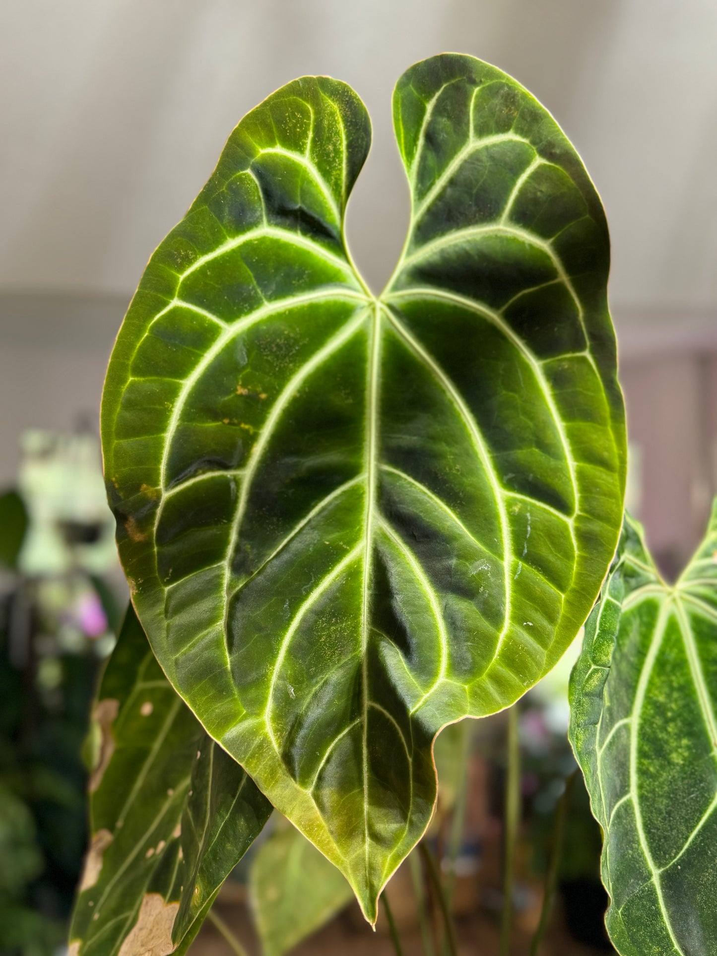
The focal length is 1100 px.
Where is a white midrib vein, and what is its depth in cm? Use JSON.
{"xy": [366, 550], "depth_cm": 36.6}
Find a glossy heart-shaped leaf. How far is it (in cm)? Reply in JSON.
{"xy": [370, 443], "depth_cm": 37.3}
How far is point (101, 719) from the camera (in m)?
0.442
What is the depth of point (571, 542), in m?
0.359
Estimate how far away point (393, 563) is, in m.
0.364
